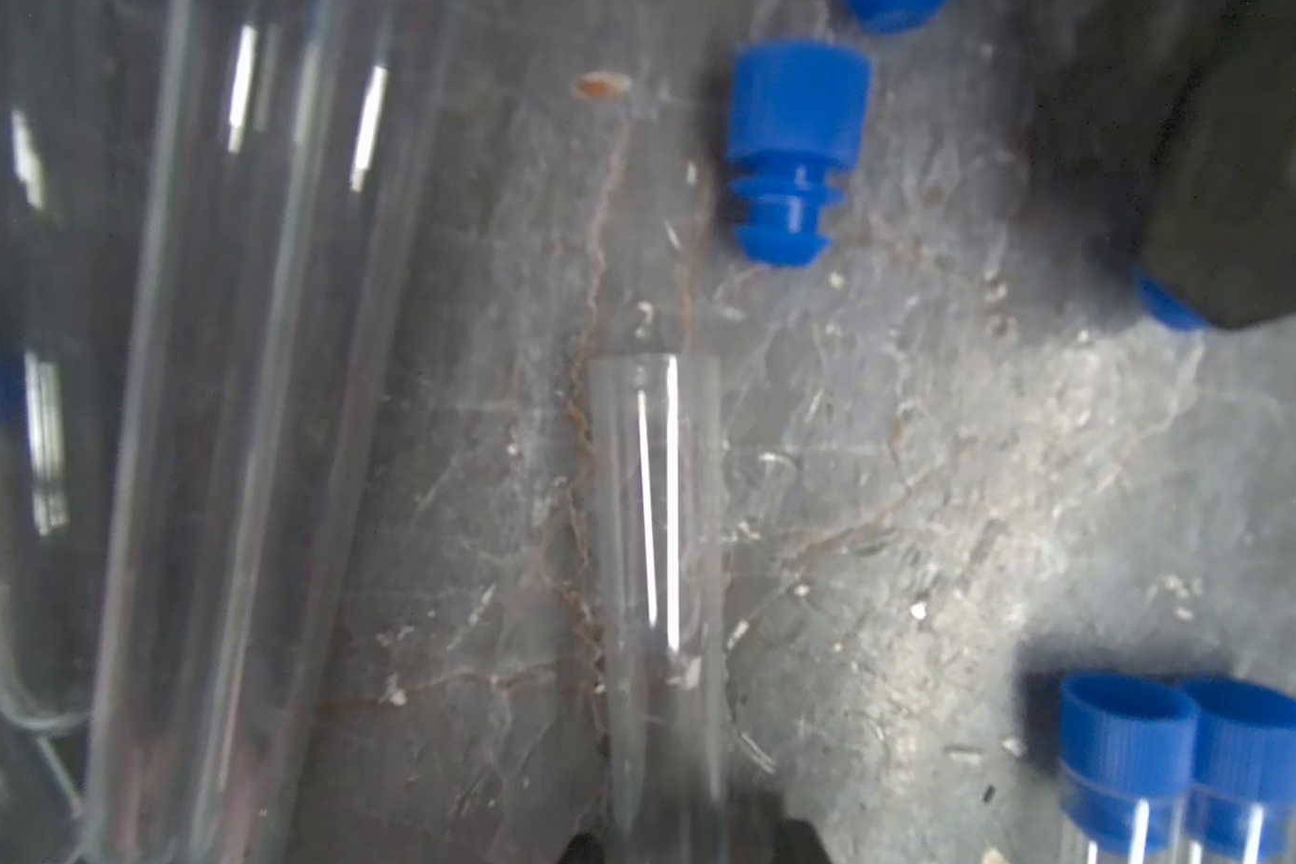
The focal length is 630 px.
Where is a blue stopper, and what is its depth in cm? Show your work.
Position in the image: (797, 83)
Opposite edges: (728, 142), (855, 163)
Span in pixels = sqrt((855 - 728)^2 + (163 - 142)^2) = 129 px
Physical span: about 1.5 cm
Distance = focal length * physical span / span in pixels = 630 * 1.5 / 129 = 7.3 cm
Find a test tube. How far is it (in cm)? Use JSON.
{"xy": [1129, 719], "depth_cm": 8.0}
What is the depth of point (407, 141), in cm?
8.2
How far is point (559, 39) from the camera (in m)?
0.08
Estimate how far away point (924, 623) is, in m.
0.09
